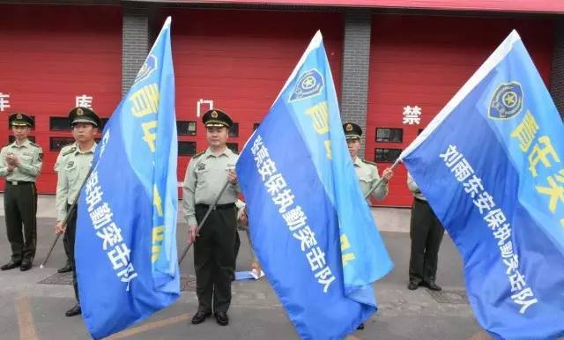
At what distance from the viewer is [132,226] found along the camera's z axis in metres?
2.75

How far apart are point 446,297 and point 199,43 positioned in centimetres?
664

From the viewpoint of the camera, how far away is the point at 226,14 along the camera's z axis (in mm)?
8727

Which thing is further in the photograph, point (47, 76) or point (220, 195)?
point (47, 76)

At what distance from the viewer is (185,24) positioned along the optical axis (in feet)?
28.8

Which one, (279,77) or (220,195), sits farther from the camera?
(279,77)

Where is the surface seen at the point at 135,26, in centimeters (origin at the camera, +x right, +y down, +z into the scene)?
(-283, -276, 845)

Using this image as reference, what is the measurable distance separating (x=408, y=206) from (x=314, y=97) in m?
6.84

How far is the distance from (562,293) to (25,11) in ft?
32.8

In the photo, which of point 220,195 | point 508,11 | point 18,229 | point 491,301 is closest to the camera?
point 491,301

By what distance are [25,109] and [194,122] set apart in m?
3.46

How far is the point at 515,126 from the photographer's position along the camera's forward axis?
8.60 ft

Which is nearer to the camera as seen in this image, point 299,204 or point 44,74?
point 299,204

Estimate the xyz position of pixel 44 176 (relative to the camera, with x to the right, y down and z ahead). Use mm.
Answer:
(-4916, 137, 9070)

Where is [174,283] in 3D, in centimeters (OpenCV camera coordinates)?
(-72, 76, 292)

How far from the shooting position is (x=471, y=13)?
8609 mm

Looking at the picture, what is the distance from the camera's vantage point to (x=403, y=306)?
437cm

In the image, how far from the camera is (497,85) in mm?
2670

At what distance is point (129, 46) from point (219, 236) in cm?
606

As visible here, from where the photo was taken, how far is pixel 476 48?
8.84 meters

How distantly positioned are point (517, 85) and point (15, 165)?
4.97 m

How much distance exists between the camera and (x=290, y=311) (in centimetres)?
258

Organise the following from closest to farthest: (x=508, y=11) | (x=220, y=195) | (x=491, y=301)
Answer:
(x=491, y=301)
(x=220, y=195)
(x=508, y=11)
